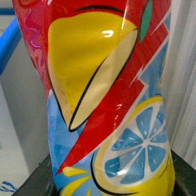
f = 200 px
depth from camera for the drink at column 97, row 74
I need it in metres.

0.062 m

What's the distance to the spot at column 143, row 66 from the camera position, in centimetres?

6.5 cm

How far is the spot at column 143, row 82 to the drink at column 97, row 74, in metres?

0.015 m

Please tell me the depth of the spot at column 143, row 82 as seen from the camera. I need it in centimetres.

6.5 cm

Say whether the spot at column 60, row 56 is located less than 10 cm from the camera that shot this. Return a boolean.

true

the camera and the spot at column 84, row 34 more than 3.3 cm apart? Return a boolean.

true

